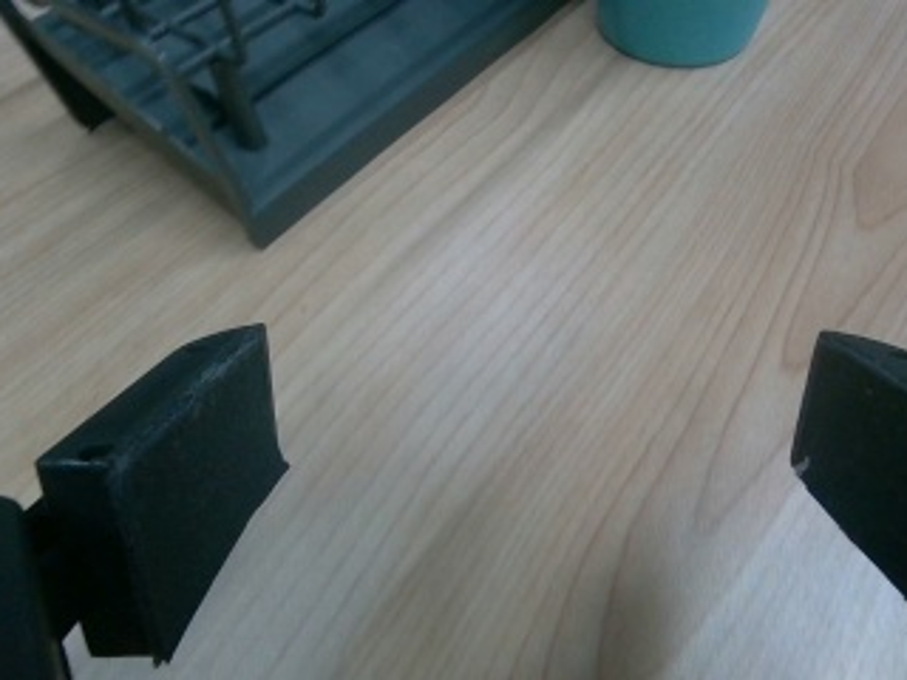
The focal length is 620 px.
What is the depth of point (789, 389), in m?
0.151
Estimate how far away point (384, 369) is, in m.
0.157
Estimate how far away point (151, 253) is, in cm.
18.1
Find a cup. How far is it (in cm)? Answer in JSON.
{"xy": [667, 32], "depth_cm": 21.3}
